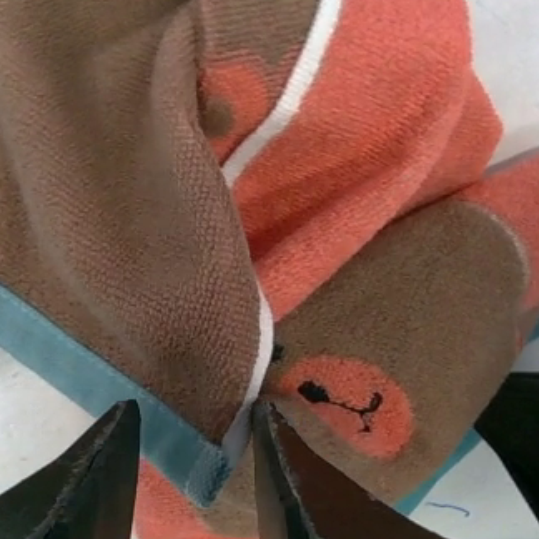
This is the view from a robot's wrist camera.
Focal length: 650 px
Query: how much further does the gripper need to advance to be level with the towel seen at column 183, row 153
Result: about 1.9 in
